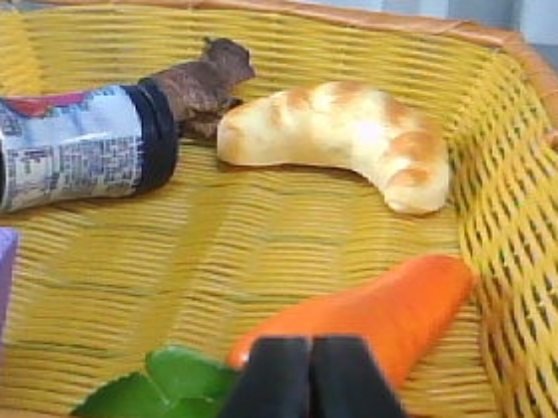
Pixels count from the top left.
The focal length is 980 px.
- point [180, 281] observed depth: 37 cm
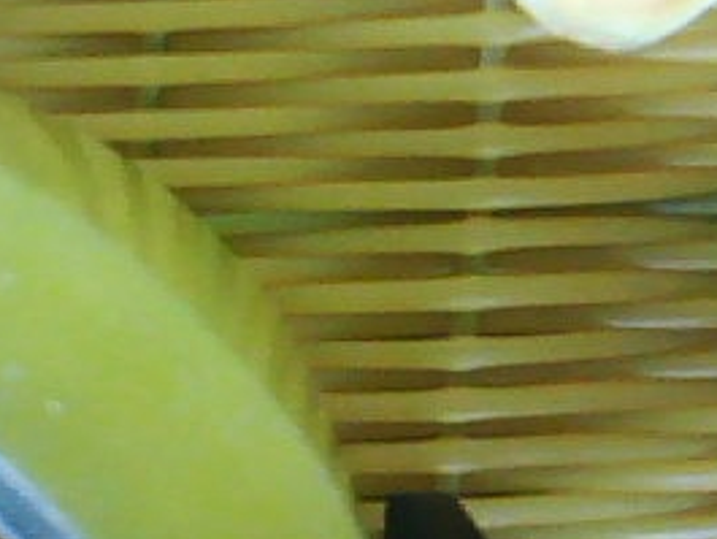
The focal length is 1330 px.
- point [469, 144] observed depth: 13 cm
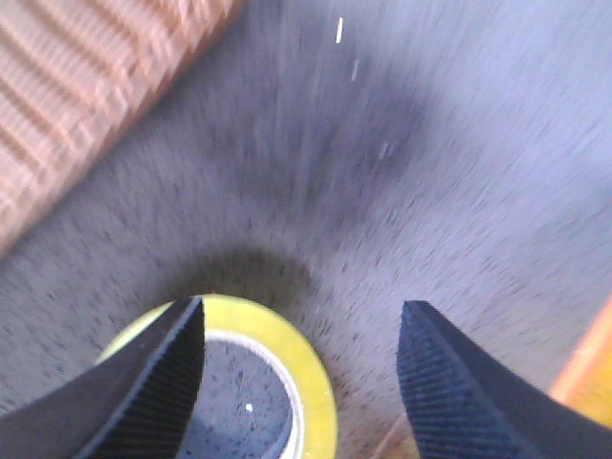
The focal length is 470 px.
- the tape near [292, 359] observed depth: 21 cm
